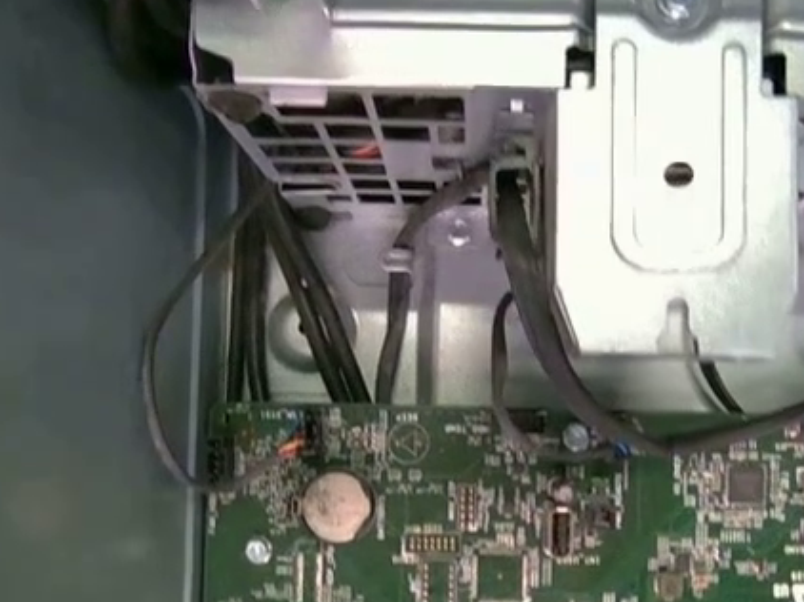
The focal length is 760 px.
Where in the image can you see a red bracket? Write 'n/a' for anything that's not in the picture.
n/a
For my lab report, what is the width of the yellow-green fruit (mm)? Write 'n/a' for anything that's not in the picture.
n/a
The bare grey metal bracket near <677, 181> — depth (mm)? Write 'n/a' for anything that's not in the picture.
149
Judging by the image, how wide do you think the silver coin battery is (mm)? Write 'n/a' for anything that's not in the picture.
21
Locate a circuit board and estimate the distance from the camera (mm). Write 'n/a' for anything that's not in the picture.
<498, 562>, 227 millimetres
